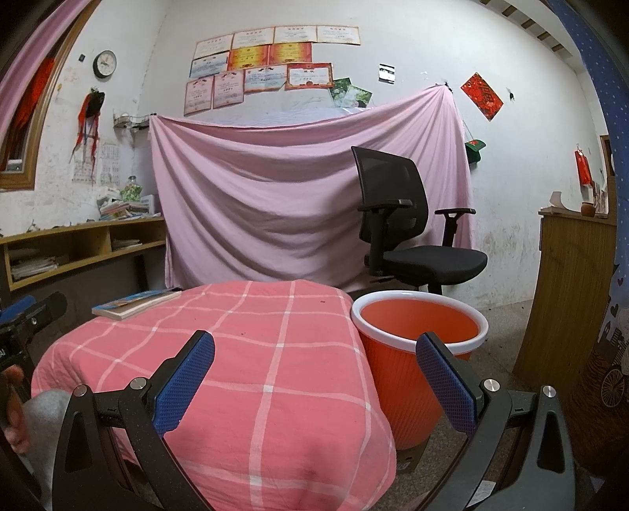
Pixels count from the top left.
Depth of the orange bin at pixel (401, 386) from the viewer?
341 mm, roughly.

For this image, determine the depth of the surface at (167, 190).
Approximately 1122 mm.

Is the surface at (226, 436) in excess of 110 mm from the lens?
Yes

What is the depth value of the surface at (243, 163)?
Around 1169 mm.

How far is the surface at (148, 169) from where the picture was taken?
1192 mm.

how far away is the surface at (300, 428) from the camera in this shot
It's 166 mm away.

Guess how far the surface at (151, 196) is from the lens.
1129 mm from the camera.

